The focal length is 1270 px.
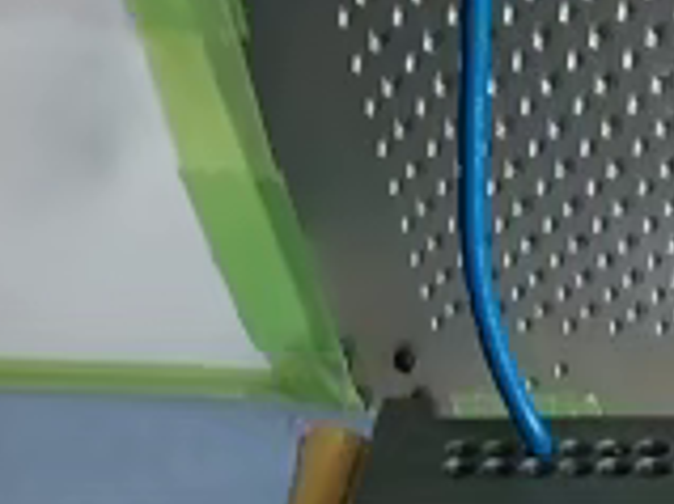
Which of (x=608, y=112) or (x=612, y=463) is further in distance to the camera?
(x=608, y=112)

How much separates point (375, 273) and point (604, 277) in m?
0.099

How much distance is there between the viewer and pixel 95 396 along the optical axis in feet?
2.263

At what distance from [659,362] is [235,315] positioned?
0.639 ft

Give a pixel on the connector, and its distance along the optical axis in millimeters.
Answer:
[574, 501], 109 millimeters

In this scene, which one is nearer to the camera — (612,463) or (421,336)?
(612,463)

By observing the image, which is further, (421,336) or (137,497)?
(137,497)

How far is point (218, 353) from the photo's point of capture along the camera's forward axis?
627 mm

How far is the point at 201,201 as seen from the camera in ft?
1.795

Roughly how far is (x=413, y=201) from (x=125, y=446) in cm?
27.4

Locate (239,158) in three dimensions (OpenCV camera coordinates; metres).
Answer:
(-0.038, -0.037, 0.524)

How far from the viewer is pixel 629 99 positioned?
448mm

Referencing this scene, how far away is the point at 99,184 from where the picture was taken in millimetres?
562

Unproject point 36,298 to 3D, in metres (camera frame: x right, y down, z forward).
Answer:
(-0.138, 0.022, 0.632)

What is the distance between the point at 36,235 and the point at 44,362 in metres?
0.095

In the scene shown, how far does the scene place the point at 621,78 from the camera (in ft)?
1.455

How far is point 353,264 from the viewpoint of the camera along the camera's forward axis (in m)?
0.550

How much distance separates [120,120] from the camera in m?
0.530
